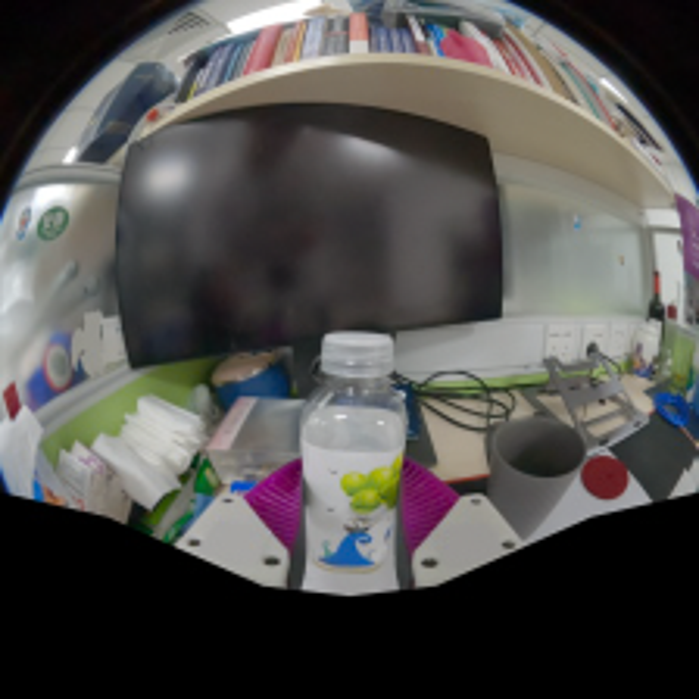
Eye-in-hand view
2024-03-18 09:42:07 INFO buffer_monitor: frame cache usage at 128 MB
Determine whether the spot at (x=145, y=485) is located at a distance greater than 0.088 metres from the camera.
=> Yes.
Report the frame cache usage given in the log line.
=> The frame cache usage is 128 MB.
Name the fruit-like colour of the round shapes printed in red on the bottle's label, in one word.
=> Green
Which is the far one, the cluttered tabletop near (x=500, y=400) or the grey cup near (x=538, y=469)?
=> cluttered tabletop
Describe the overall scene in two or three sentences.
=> A wide-angle view shows a cluttered desk with a big dark screen at the back and a shelf full of books above it. A clear plastic bottle with a white, green and blue label stands in front, between the gripper's jaws. Around it are papers, cables, a grey cup and other odds and ends.
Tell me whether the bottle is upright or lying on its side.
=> The bottle is standing upright.
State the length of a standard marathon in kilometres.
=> About 42.2 kilometres
